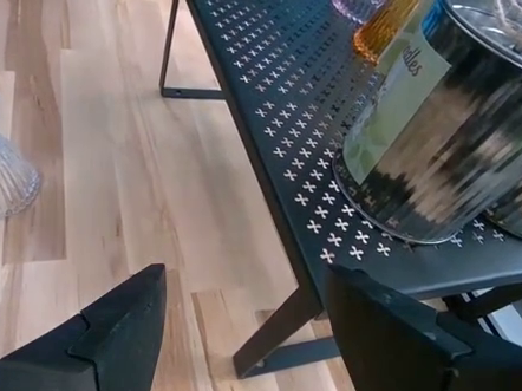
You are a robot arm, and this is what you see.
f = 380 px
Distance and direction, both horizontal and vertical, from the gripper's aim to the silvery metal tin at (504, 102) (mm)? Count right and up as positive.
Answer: [93, 46]
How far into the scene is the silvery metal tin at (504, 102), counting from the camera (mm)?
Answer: 134
